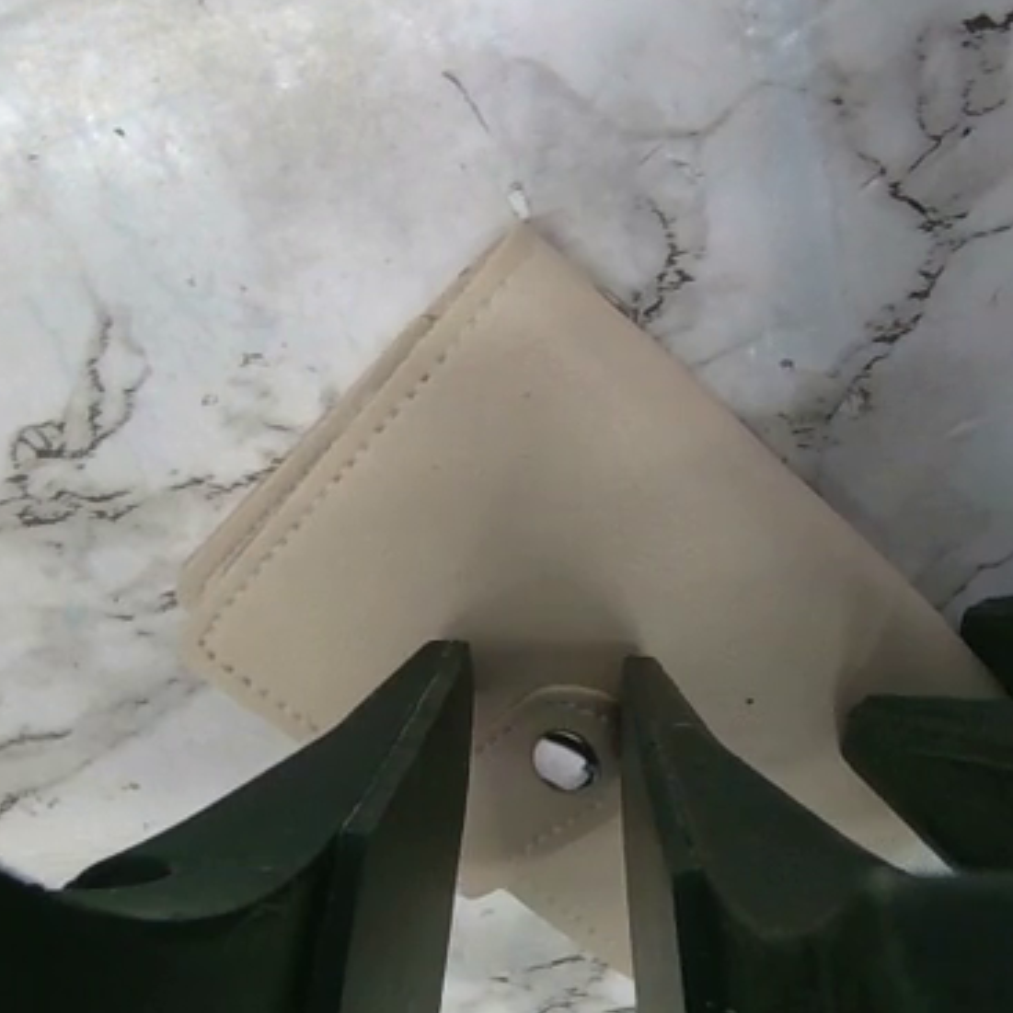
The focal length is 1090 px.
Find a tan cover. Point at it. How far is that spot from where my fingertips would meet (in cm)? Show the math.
Where the fingertips would meet: at (535, 685), depth ~ 14.9 cm
Tan cover: at (528, 487), depth ~ 14.0 cm
Ahead = object depth - fingertip depth = 14.0 - 14.9 = -0.9 cm
Right of the fingertips ~ -0.1 cm
Down from the fingertips ~ -2.7 cm
Distance = sqrt(ahead**2 + right**2 + down**2) = sqrt((-0.9)**2 + (-0.1)**2 + (-2.7)**2) = 2.8 cm
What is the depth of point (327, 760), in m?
0.101
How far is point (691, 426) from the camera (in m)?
0.141
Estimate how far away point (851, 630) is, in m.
0.152
